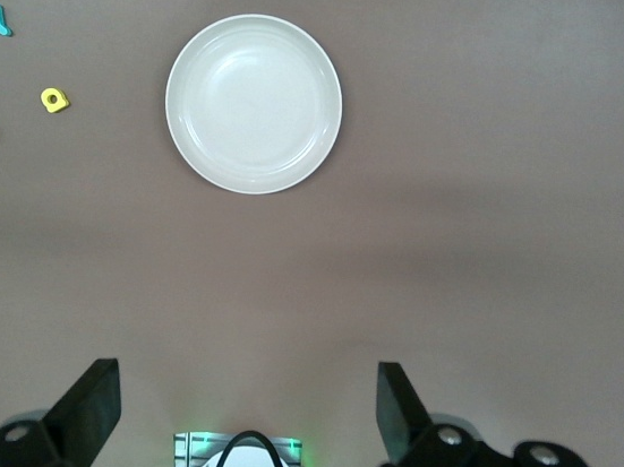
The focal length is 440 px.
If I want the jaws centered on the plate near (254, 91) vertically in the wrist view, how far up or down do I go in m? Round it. Up: 0.16 m
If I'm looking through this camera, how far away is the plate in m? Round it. Approx. 0.51 m
